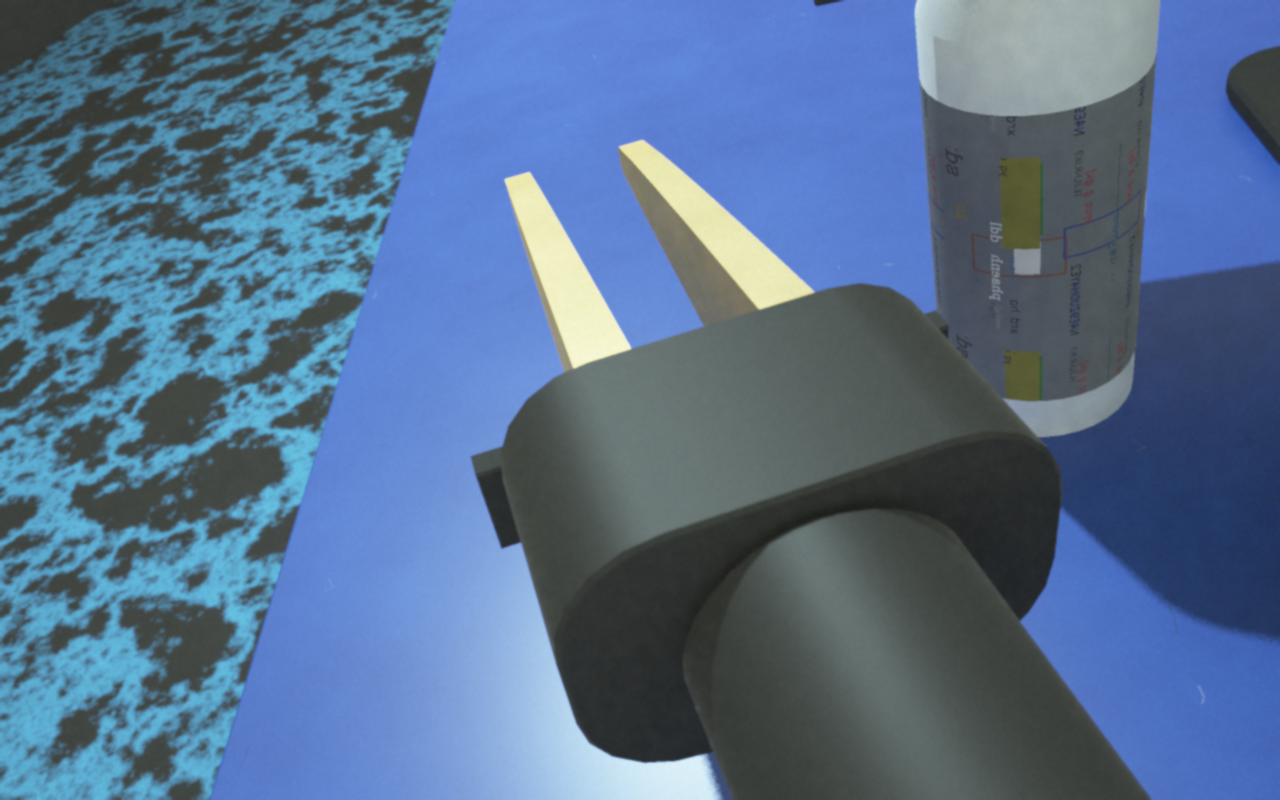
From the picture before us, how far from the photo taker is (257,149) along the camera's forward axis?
2510 mm

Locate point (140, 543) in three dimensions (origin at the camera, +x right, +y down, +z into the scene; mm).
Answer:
(-697, 200, 1535)

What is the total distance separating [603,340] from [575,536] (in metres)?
0.052

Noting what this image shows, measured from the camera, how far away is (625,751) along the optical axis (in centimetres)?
17.3

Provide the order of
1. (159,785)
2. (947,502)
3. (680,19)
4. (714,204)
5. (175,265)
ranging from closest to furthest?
(947,502) < (714,204) < (680,19) < (159,785) < (175,265)

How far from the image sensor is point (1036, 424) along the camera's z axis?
339 millimetres

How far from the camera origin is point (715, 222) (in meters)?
0.231

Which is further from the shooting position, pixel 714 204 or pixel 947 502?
pixel 714 204

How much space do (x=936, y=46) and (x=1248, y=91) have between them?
23.9cm

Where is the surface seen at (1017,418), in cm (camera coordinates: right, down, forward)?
(5.6, 0.3, 16.3)

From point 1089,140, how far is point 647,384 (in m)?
0.165

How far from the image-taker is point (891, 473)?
153mm

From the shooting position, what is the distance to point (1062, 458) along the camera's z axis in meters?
0.333

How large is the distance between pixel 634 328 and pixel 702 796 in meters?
0.204

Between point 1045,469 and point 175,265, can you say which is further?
point 175,265

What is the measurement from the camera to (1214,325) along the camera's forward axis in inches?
14.23

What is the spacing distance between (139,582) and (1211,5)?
55.31 inches

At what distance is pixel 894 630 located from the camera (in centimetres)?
13.4

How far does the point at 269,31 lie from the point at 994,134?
10.642ft

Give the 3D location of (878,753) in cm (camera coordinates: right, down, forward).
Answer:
(2.7, 4.0, 12.3)

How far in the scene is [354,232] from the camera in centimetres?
209.2

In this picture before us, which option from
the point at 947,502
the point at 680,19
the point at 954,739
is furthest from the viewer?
the point at 680,19
